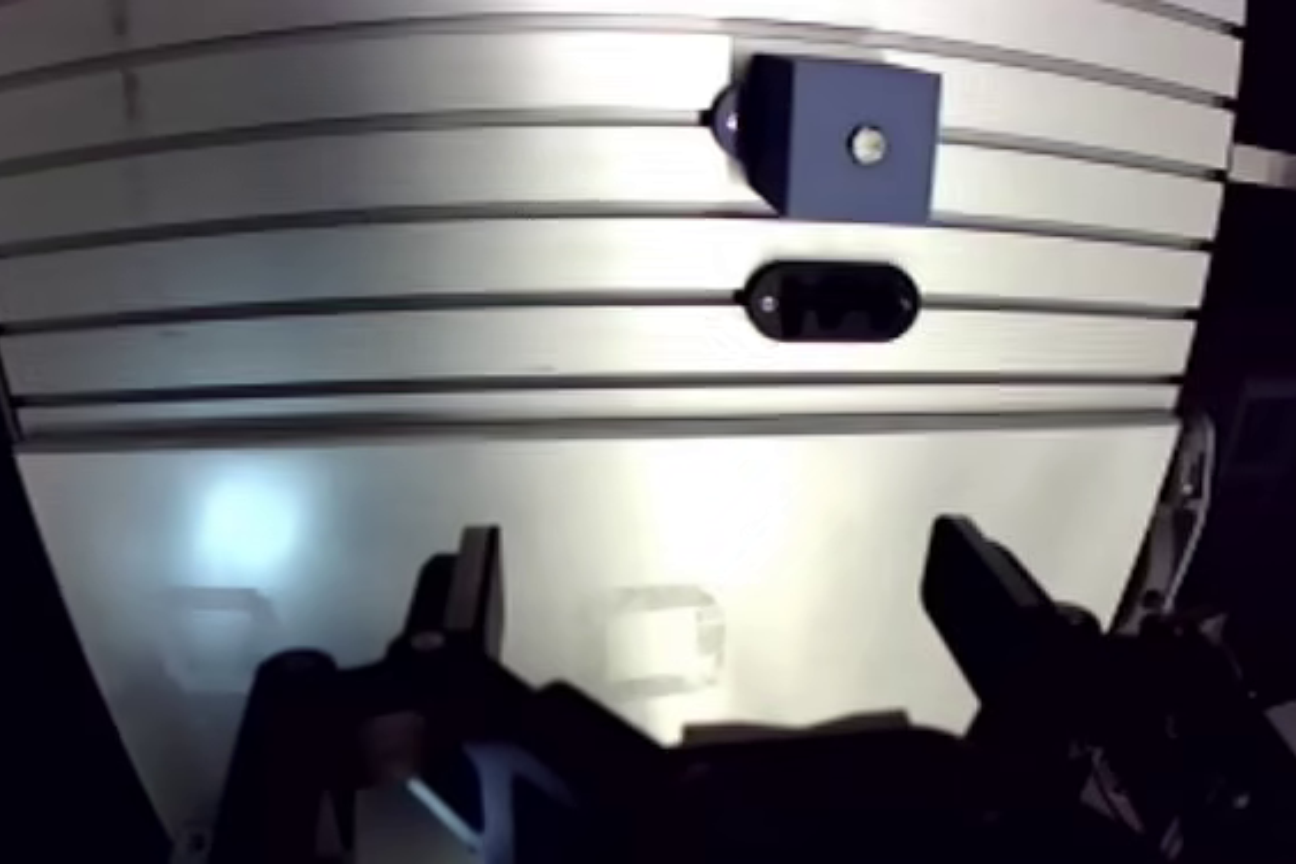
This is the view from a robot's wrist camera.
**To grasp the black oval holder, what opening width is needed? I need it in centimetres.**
4.5

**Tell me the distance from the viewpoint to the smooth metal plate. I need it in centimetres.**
51.9

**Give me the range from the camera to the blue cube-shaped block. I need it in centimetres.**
37.0

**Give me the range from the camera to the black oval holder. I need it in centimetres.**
47.0

